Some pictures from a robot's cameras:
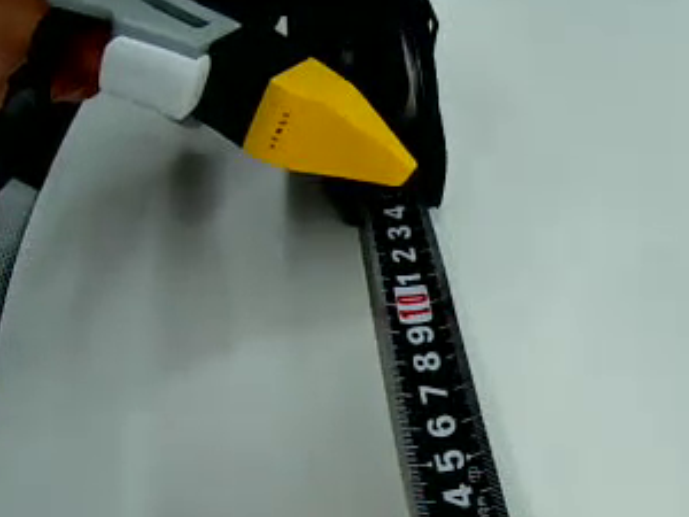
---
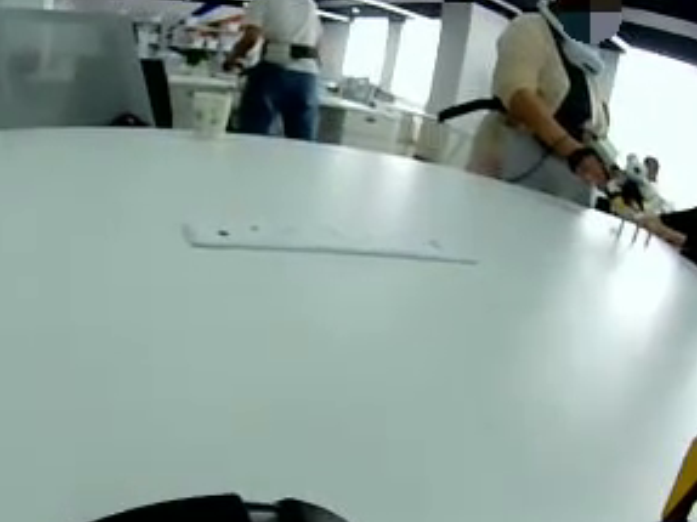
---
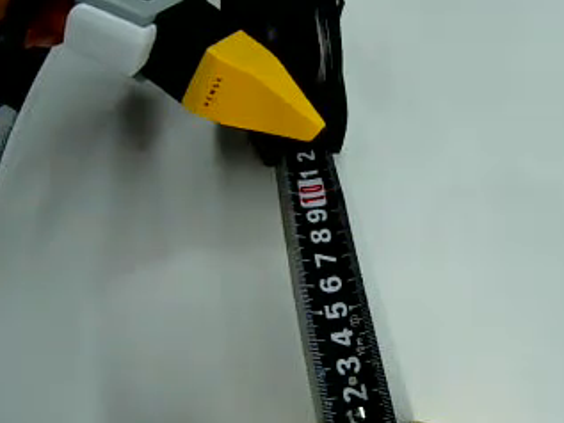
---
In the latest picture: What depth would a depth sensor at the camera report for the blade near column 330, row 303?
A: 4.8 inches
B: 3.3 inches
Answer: A
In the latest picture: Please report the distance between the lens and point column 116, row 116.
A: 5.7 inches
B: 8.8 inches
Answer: B
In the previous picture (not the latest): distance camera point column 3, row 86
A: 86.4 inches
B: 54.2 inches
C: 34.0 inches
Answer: C
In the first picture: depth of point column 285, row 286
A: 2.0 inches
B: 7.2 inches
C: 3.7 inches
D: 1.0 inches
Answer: B
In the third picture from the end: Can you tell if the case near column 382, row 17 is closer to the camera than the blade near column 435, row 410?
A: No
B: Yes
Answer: A
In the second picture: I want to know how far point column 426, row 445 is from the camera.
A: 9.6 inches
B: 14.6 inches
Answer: A
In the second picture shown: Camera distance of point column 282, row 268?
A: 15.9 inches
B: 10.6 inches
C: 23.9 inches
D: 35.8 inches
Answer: A
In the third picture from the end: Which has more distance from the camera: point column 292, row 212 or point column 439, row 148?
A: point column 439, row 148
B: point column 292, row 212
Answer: B
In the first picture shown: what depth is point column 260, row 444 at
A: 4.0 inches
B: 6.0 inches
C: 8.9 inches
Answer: B
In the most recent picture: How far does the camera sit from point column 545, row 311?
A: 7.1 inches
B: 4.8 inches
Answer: B
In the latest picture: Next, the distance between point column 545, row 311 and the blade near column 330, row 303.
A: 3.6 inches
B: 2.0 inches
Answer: A
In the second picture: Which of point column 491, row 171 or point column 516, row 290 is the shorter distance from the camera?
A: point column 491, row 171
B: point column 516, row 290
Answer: B
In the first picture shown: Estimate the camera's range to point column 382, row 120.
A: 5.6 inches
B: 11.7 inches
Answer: A
